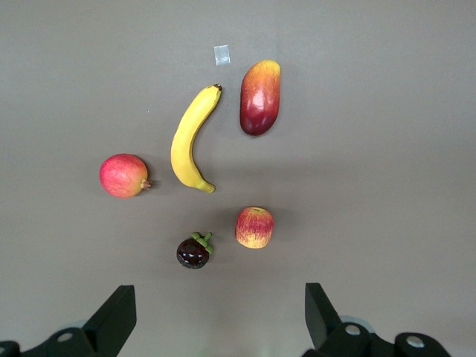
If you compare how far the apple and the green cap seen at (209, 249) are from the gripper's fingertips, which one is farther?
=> the green cap
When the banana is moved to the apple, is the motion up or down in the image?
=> down
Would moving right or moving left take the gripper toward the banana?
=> left
